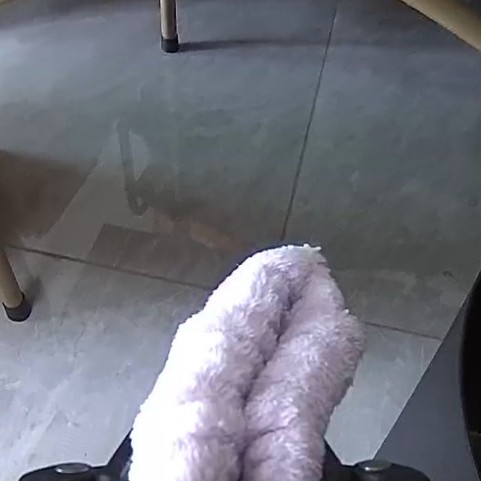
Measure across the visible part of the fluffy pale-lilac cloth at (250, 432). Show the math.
Actual size ~ 3.6 cm
Opposite edges: (141, 408), (323, 449)
Size in the image = sqrt((323 - 141)**2 + (449 - 408)**2) = 187 px
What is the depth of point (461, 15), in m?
0.202
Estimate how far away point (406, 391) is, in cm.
50.5
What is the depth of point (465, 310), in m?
0.223
